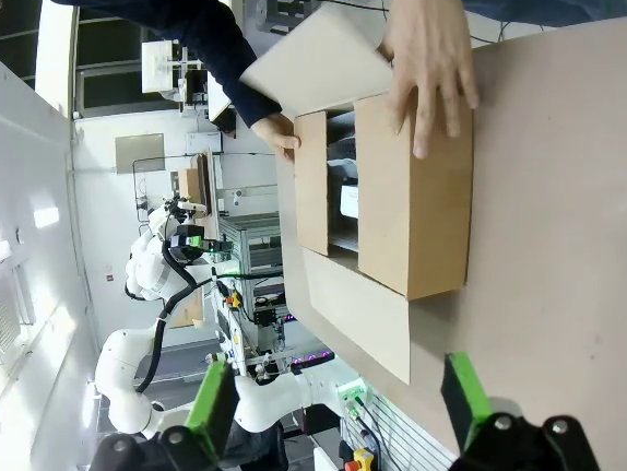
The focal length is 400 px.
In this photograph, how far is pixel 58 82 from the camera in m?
4.661

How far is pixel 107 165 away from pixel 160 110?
1.141 metres

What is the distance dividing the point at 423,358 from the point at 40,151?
4.700m

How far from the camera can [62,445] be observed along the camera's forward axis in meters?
2.860

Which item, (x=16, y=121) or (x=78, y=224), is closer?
(x=16, y=121)

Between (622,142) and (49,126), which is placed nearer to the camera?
(622,142)

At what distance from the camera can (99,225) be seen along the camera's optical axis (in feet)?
17.506

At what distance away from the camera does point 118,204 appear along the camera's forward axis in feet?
17.813

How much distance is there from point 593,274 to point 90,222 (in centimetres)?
614.5

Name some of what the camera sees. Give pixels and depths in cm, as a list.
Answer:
- box (414, 192): 42.8 cm

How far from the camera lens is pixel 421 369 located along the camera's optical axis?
0.611m

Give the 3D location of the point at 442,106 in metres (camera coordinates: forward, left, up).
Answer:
(0.423, -0.148, 0.150)

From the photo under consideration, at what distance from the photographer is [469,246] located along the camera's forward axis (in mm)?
488

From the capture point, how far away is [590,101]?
11.76 inches

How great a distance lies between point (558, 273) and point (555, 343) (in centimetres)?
7.9

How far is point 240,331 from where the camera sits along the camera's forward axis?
2.443m

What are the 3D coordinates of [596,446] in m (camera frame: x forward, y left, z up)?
(0.306, -0.310, -0.226)

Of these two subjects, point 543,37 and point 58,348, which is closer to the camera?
point 543,37
